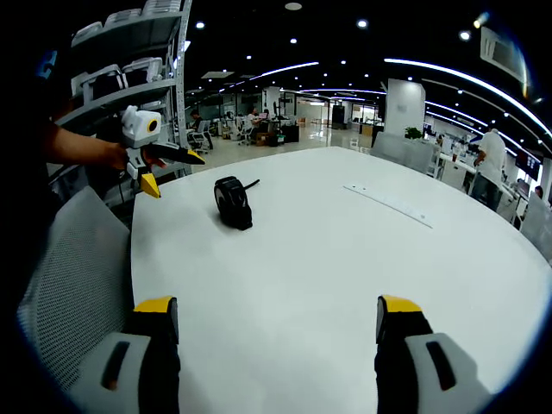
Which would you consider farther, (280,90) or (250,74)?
(280,90)

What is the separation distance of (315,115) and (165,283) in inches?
245.90

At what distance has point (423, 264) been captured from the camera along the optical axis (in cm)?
24.6

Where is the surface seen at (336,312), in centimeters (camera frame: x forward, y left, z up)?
(19.4, -7.1, -12.4)

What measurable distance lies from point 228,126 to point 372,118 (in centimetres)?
473.6

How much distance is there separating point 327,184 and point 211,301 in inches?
18.03

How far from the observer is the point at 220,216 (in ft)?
1.26

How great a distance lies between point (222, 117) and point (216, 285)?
638.5 centimetres

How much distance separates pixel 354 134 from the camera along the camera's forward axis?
5219 mm

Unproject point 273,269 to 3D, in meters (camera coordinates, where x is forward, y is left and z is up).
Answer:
(0.259, 0.009, -0.084)

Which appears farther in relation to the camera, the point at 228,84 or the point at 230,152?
the point at 228,84

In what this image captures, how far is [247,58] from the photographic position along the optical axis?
11.478 ft

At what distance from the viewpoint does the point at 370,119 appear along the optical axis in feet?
16.11

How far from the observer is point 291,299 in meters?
0.21

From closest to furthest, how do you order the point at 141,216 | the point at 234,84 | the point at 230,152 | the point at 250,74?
the point at 141,216, the point at 230,152, the point at 250,74, the point at 234,84

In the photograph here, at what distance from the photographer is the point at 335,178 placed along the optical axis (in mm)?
588

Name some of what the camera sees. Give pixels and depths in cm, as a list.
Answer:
- tape measure (233, 201): 32.6 cm

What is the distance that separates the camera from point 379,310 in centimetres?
9.2
